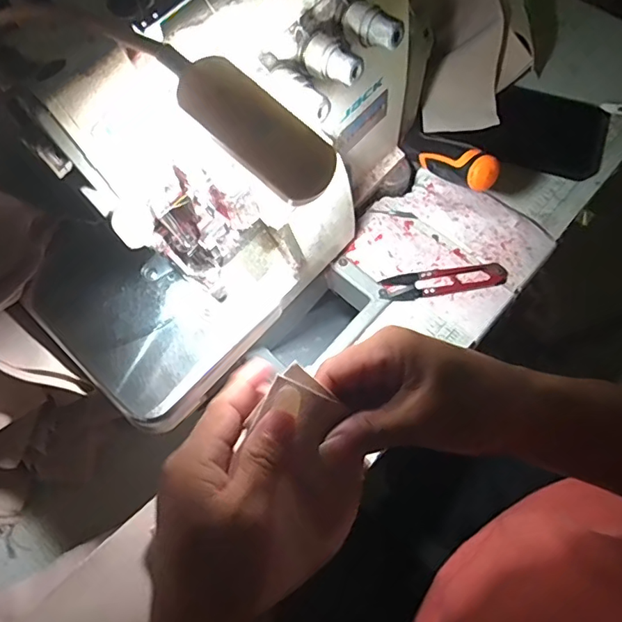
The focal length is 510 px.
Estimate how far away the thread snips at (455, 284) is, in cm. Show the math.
Endpoints: (379, 291), (508, 272)
Physical span ≈ 11.1 cm
Span in pixels = sqrt((508 - 379)^2 + (291 - 272)^2) = 130 px
Distance from the camera = focal length * physical span / span in pixels = 510 * 11.1 / 130 = 43.5 cm
